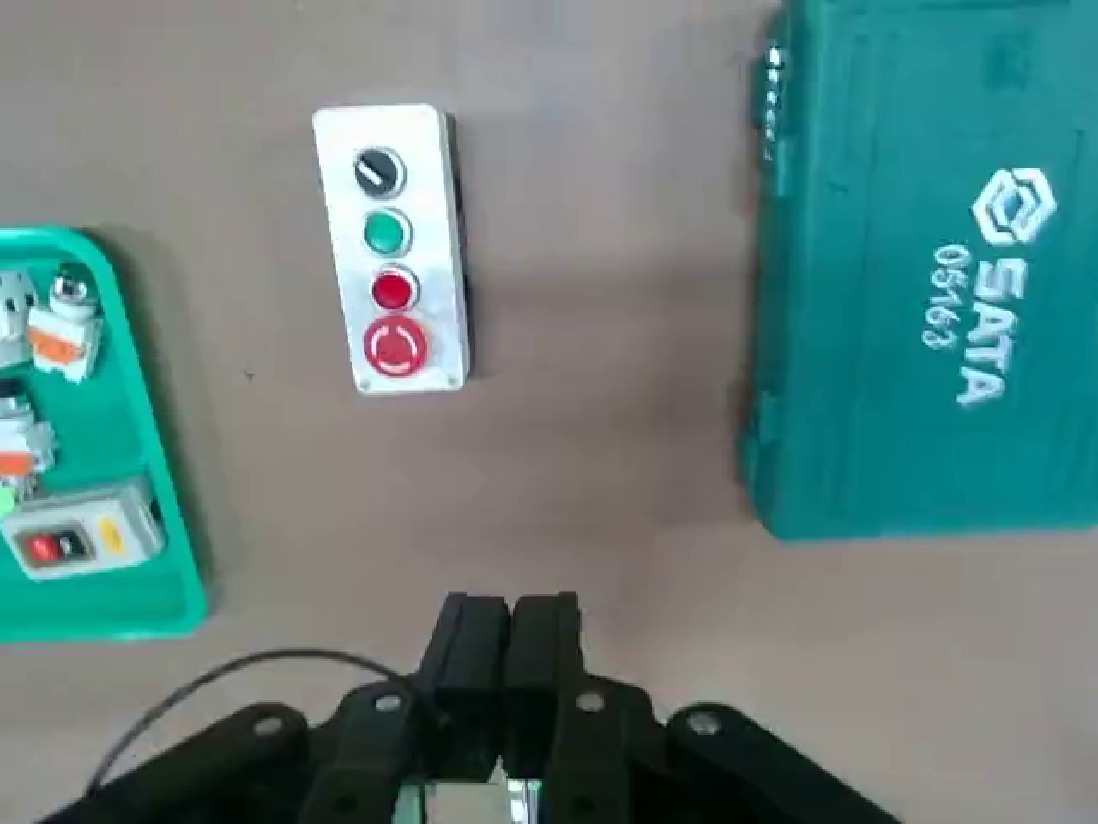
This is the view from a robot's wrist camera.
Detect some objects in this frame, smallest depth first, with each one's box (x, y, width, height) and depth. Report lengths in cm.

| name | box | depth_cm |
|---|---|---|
| green plastic toolbox | [739, 0, 359, 539] | 40.8 |
| white orange electrical switch | [27, 276, 74, 107] | 45.9 |
| green plastic toolbox | [0, 227, 208, 415] | 49.3 |
| white orange electrical switch | [0, 381, 55, 136] | 49.4 |
| green plastic tray | [0, 227, 208, 413] | 51.2 |

